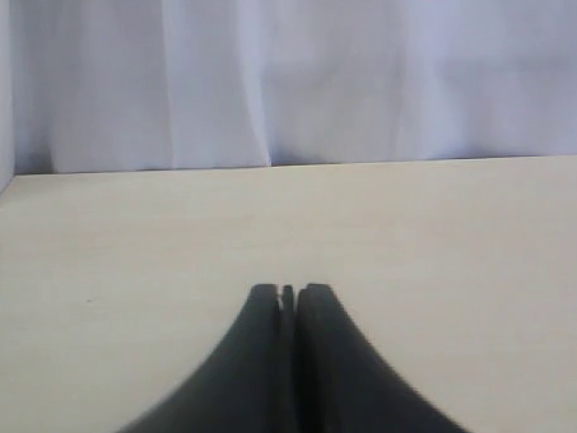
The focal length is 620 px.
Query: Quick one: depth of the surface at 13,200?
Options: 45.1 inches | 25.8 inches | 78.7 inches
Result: 25.8 inches
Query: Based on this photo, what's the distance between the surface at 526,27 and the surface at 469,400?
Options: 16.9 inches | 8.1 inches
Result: 16.9 inches
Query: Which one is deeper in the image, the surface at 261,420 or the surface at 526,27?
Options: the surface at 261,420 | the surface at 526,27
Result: the surface at 526,27
